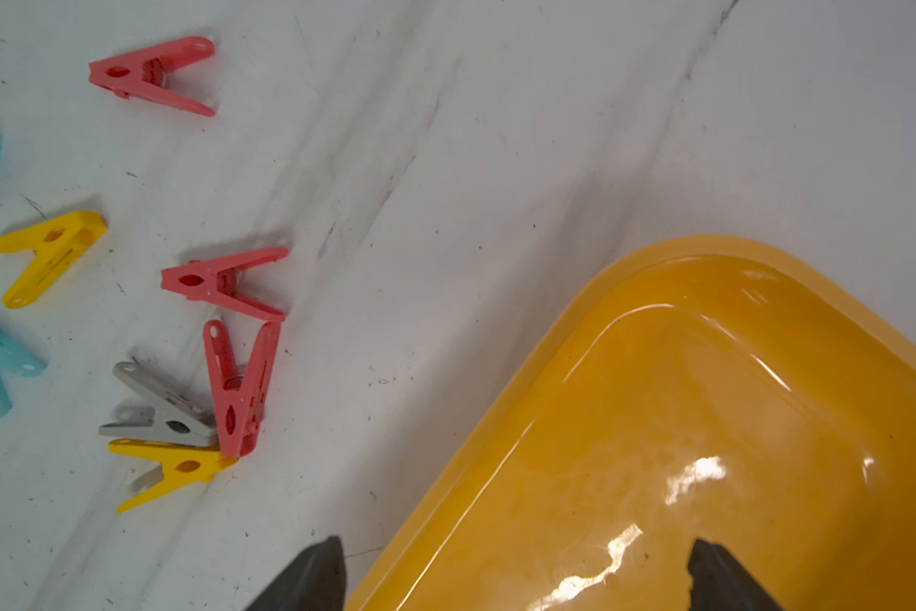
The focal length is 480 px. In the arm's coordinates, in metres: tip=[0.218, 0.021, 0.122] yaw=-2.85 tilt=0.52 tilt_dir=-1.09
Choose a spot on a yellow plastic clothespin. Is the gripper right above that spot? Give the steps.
Yellow plastic clothespin: pixel (61, 239)
Where the gripper would land: (549, 435)
Error right in the picture ~ -0.219 m
Error up in the picture ~ 0.076 m
Picture right, in the arm's axes = (cos(yaw), sin(yaw)) = (cos(-2.85), sin(-2.85)) = (-0.958, -0.287)
Picture up, in the arm's axes = (-sin(yaw), cos(yaw)) = (0.287, -0.958)
Move = error right * picture right + error up * picture up = -0.219 * (-0.958, -0.287) + 0.076 * (0.287, -0.958) = (0.232, -0.010) m
Goal = tip + move = (0.218, 0.021) + (0.232, -0.010) = (0.450, 0.011) m
Distance to move = sqrt(0.232**2 + (-0.010)**2) = 0.232 m
Lined up (within 0.02 m)? 0.232 >= 0.02, so no
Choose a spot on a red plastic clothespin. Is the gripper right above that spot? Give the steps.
Red plastic clothespin: pixel (239, 392)
Where the gripper would land: (549, 435)
Error right in the picture ~ -0.132 m
Error up in the picture ~ 0.015 m
Picture right, in the arm's axes = (cos(yaw), sin(yaw)) = (cos(-2.85), sin(-2.85)) = (-0.958, -0.287)
Picture up, in the arm's axes = (-sin(yaw), cos(yaw)) = (0.287, -0.958)
Move = error right * picture right + error up * picture up = -0.132 * (-0.958, -0.287) + 0.015 * (0.287, -0.958) = (0.131, 0.024) m
Goal = tip + move = (0.218, 0.021) + (0.131, 0.024) = (0.349, 0.045) m
Distance to move = sqrt(0.131**2 + 0.024**2) = 0.133 m
Lined up (within 0.02 m)? 0.133 >= 0.02, so no
